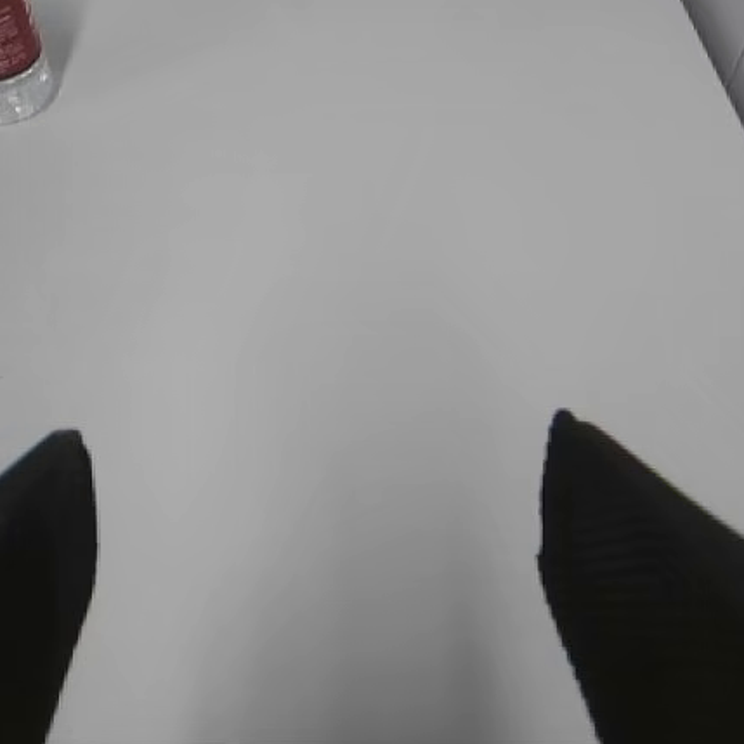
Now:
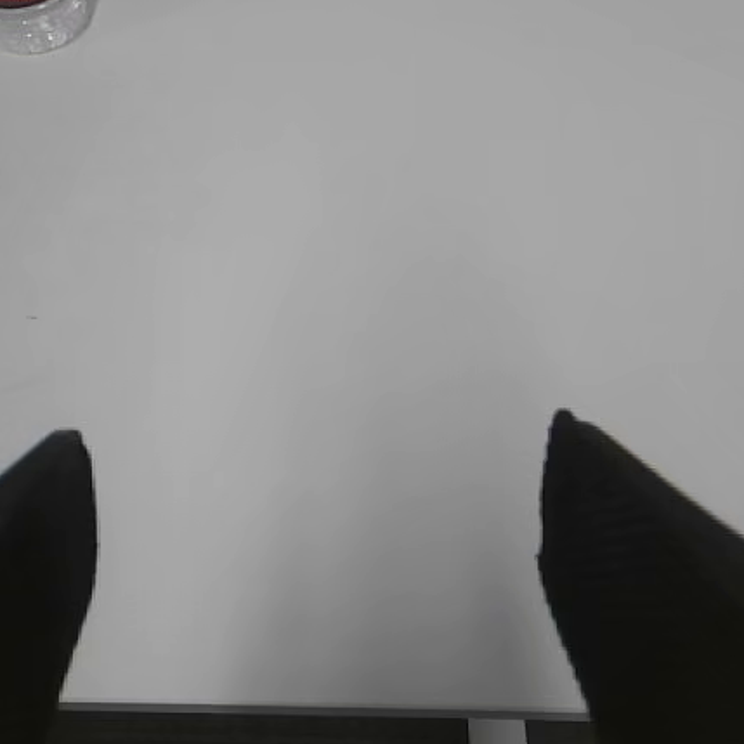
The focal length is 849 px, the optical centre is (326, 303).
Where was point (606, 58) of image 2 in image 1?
[542, 131]
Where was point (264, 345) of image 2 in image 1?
[222, 404]
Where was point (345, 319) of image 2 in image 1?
[300, 378]
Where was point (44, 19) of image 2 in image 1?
[12, 93]
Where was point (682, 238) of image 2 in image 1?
[613, 299]
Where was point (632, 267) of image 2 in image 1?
[567, 327]
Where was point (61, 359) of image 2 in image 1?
[25, 420]
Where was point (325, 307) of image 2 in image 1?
[280, 367]
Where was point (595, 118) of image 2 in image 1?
[532, 187]
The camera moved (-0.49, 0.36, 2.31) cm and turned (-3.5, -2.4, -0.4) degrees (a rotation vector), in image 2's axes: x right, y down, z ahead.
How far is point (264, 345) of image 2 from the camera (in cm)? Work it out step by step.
Match in image 1: (222, 404)
Lens distortion: small
With the camera's turn undone = (222, 404) rotated by (3.5, 2.4, 0.4) degrees = (258, 351)
Parallax in x = 258 - 264 = -6 px, too small to triangulate
Estimated depth ≈ 39.3 cm
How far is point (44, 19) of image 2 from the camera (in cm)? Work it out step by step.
Match in image 1: (12, 93)
Lens distortion: small
With the camera's turn undone = (12, 93) rotated by (3.5, 2.4, 0.4) degrees = (49, 38)
Parallax in y = 38 - 19 = 19 px
Pixels from centre = 38 - 303 = -265 px
Depth = (focal length × move down - pixels from centre × move ahead) / parallax = (849 × 0.36 - (-265) × 2.31) / 19 = (305.64 - (-612.15)) / 19 = 917.79 / 19 = 48.3 cm
